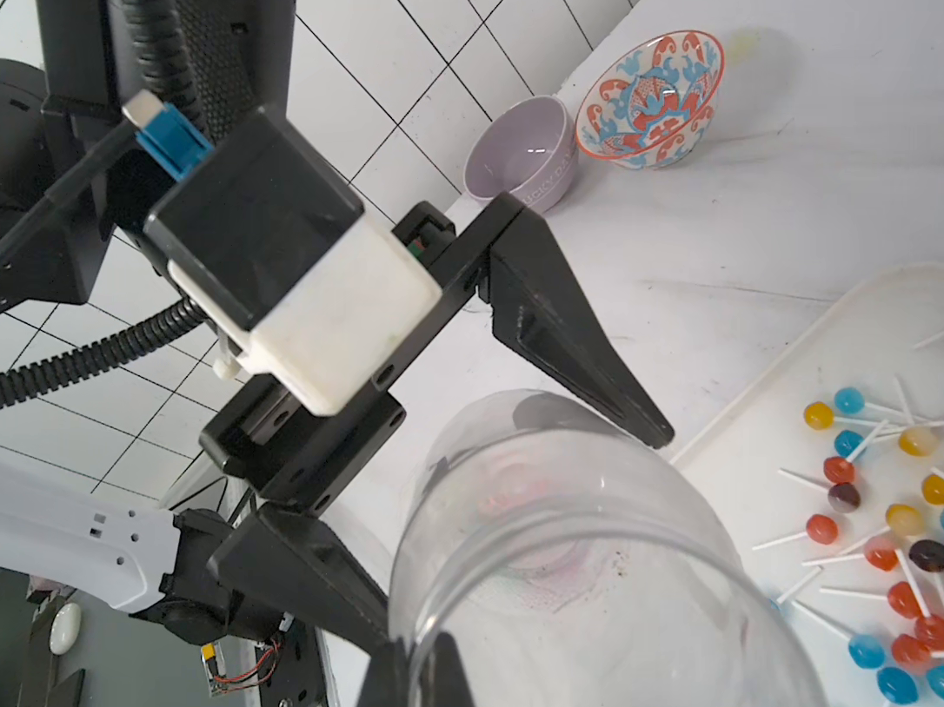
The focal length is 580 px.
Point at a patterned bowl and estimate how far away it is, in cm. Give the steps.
Location: (648, 108)
Endpoints: (627, 167), (671, 32)
Apparent size = √((671 - 627)² + (167 - 32)²) = 142 px
Physical size ≈ 12.2 cm
Distance from the camera = focal length · physical size / apparent size = 580 · 12.2 / 142 = 49.8 cm
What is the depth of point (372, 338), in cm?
10.1
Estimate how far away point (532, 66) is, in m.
0.679
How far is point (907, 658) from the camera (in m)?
0.265
